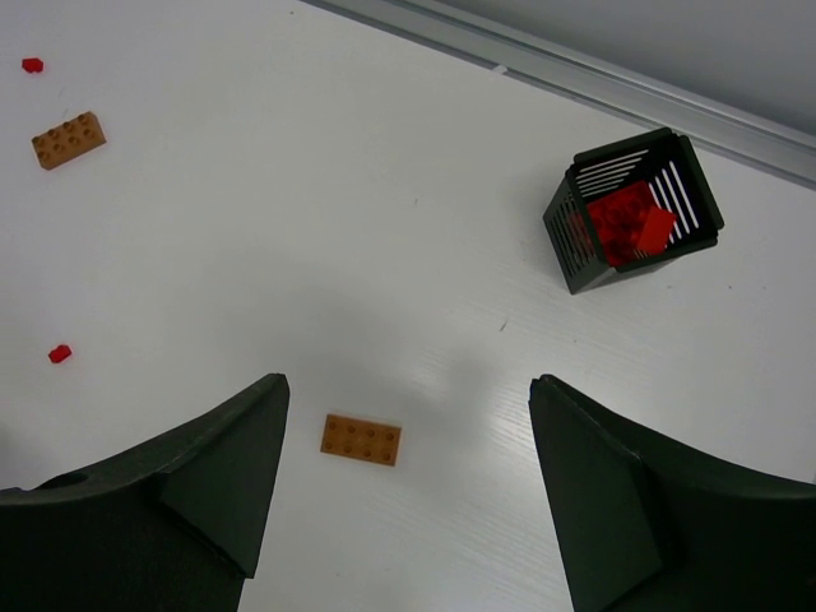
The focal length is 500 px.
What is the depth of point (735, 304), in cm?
41.6
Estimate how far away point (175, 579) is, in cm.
7.8
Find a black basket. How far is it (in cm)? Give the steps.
Position in the image: (658, 158)
Edge pixels: (549, 236), (704, 180)
Span in pixels = √((704 - 549)² + (236 - 180)²) = 165 px
Actual span ≈ 12.3 cm
Depth = focal length × actual span / span in pixels = 500 × 12.3 / 165 = 37.3 cm
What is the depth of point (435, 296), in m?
0.44
